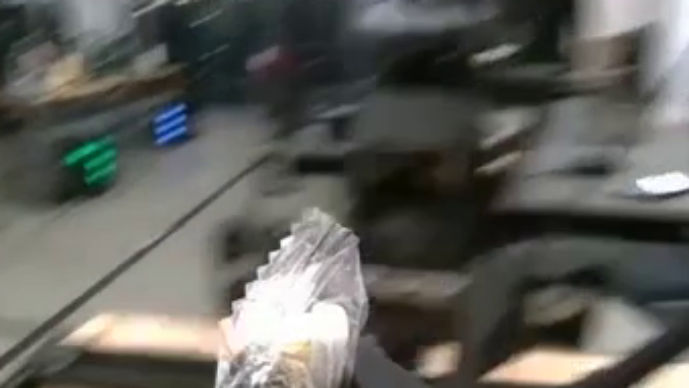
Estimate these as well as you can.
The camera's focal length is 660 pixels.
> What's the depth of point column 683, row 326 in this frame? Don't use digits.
fifty-five centimetres
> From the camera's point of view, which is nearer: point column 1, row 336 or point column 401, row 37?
point column 401, row 37
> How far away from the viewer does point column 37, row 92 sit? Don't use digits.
four hundred fifty-one centimetres
